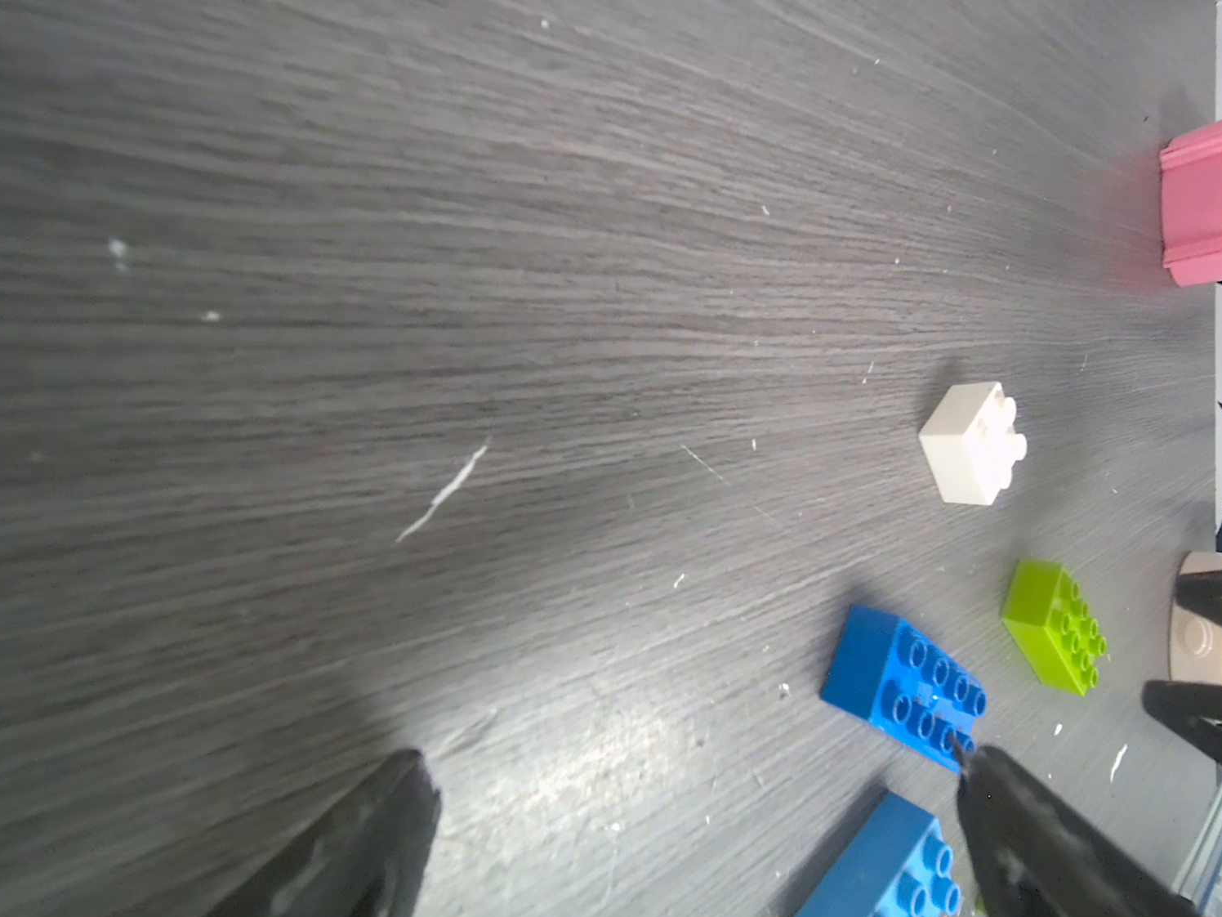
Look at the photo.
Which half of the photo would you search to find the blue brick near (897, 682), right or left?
right

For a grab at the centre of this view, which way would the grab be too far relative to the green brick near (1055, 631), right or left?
left

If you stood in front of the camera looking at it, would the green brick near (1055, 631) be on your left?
yes

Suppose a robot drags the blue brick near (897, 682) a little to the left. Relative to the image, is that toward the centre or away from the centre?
toward the centre

